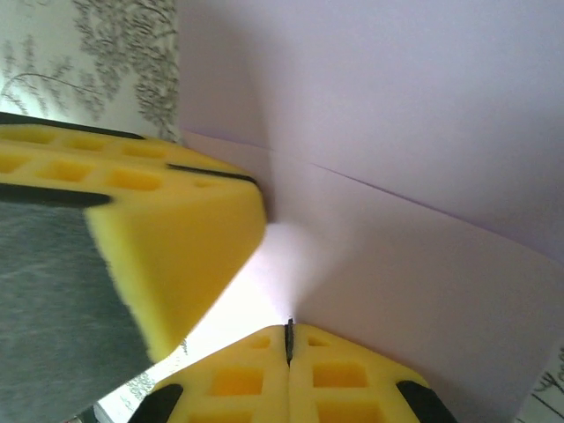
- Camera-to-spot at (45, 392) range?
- 64 mm
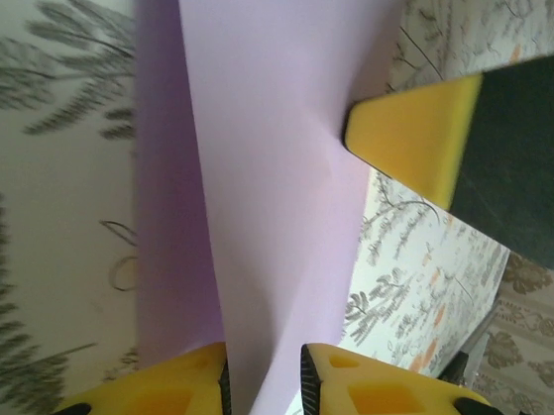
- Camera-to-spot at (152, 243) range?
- 83 mm
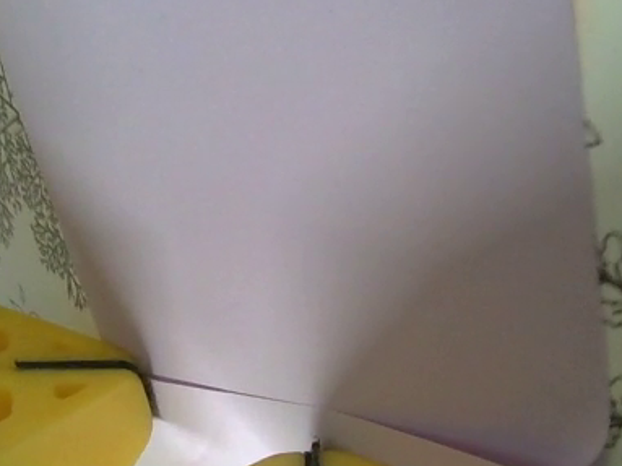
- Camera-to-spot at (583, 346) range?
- 62 mm
